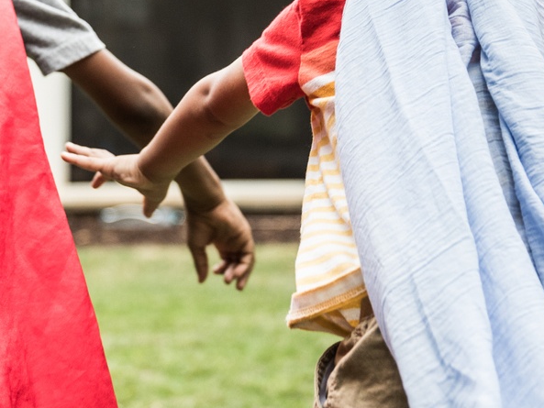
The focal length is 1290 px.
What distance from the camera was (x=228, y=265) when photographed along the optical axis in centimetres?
286

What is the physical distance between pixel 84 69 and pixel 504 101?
0.91 meters

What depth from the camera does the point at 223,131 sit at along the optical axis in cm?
224

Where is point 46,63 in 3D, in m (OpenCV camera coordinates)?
(-0.42, -0.26, 2.34)

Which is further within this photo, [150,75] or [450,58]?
[150,75]

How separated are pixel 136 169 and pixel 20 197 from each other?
0.37m

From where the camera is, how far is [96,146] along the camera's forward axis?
37.0ft

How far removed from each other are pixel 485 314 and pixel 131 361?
3997 millimetres

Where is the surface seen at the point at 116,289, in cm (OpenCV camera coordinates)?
(-90, 50, 744)

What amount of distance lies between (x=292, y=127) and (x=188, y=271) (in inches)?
130

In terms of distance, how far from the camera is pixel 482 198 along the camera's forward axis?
173 centimetres

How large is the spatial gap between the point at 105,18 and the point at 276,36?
367 inches

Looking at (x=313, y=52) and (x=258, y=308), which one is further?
(x=258, y=308)

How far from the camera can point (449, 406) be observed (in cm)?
164

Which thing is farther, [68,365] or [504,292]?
[68,365]

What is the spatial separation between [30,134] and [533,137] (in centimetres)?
82

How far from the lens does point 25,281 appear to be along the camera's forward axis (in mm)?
2011

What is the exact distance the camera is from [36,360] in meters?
1.98

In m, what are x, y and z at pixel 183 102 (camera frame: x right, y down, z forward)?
(-0.15, -0.18, 2.22)

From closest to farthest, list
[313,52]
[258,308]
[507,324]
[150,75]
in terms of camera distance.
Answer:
[507,324]
[313,52]
[258,308]
[150,75]

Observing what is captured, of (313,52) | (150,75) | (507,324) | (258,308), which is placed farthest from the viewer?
(150,75)

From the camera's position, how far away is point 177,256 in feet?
29.0

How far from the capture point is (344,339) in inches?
77.1
